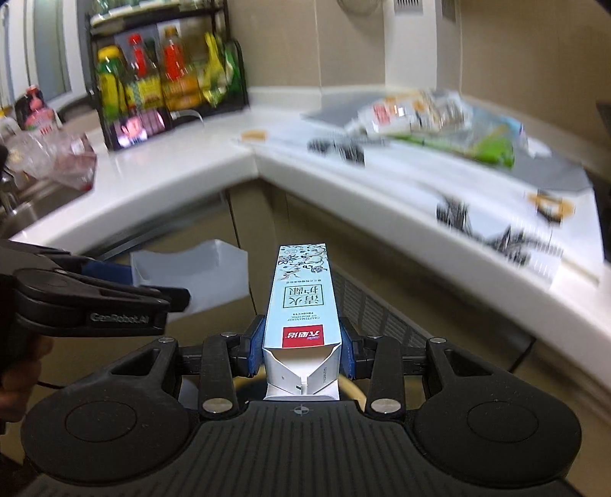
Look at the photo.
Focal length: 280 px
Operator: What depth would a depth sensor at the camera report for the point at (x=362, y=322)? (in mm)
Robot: Approx. 386 mm
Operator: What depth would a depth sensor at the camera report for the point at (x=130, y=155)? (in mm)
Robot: Approx. 487 mm
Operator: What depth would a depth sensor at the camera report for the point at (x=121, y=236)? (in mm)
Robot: Approx. 320 mm
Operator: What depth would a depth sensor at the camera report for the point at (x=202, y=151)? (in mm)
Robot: Approx. 417 mm
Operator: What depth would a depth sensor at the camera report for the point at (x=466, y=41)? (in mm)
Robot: Approx. 503 mm
